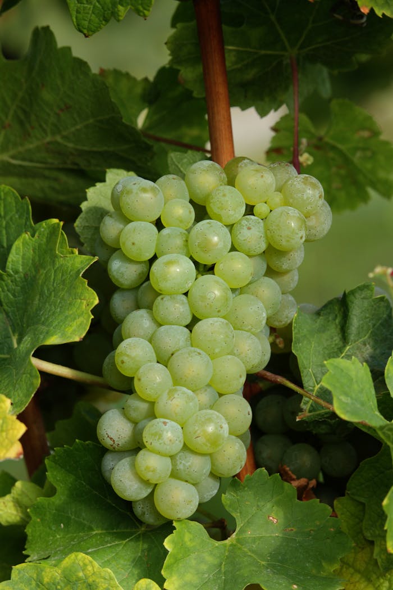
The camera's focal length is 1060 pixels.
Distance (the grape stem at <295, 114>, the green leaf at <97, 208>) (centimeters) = 9.7
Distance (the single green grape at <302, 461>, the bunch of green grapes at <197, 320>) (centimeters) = 6.8
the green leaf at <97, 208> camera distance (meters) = 0.401
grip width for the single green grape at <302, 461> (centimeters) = 1.4
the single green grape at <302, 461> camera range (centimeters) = 38.0
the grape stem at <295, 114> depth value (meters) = 0.440
